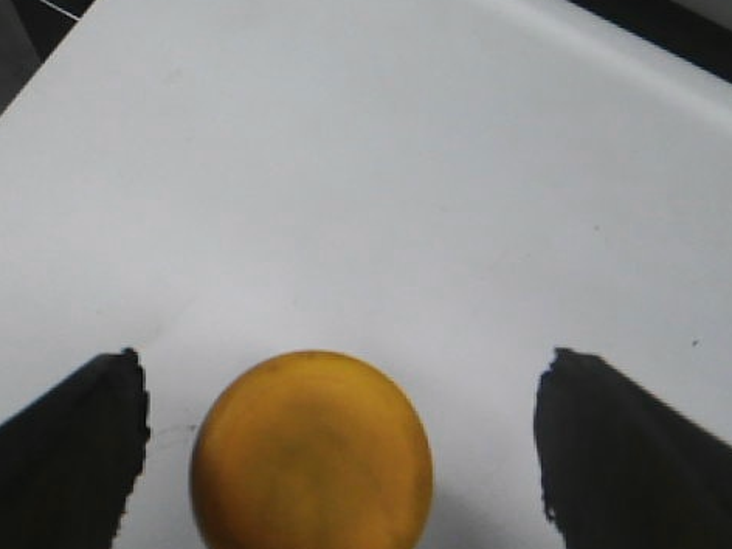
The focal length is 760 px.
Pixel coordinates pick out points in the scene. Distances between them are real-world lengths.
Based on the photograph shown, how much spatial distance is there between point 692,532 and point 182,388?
13.7 centimetres

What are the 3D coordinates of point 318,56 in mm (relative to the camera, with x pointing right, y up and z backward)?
(-14, 65, -225)

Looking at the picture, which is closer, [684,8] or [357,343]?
[357,343]

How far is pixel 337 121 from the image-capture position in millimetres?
220

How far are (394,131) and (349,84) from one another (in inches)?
0.78

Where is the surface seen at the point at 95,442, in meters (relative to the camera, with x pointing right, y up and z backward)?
(-0.035, -0.022, -0.100)

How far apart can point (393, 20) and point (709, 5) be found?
96 mm

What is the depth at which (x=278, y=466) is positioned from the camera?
0.119 meters

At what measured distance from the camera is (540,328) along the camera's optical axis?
21.1 cm

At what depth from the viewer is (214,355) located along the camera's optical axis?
19.6 centimetres

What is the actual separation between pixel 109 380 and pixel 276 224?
0.106 m

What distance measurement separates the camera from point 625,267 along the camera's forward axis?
21.9cm

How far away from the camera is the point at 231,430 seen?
0.120 metres

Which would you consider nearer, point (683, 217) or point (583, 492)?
point (583, 492)

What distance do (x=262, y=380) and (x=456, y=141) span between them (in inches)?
4.83

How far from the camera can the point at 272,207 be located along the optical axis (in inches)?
8.25

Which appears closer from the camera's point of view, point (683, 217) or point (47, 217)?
point (47, 217)

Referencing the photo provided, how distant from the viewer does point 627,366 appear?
0.211 meters

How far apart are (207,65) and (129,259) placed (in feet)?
0.205

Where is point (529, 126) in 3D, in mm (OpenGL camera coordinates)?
(49, 45, -228)

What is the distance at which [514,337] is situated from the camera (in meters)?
0.209

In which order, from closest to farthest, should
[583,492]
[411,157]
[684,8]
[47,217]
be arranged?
1. [583,492]
2. [47,217]
3. [411,157]
4. [684,8]

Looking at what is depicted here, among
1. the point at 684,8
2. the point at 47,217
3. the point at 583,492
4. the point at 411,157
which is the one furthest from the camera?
the point at 684,8
